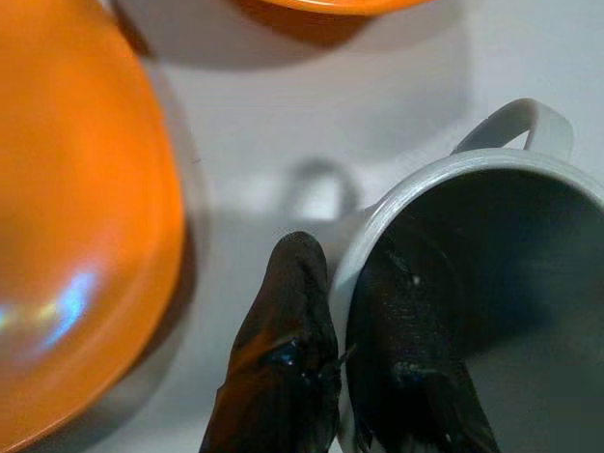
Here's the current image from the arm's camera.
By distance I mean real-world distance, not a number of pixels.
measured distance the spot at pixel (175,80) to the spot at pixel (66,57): 1.6in
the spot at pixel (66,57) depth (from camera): 6.0in
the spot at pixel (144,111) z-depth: 6.1in
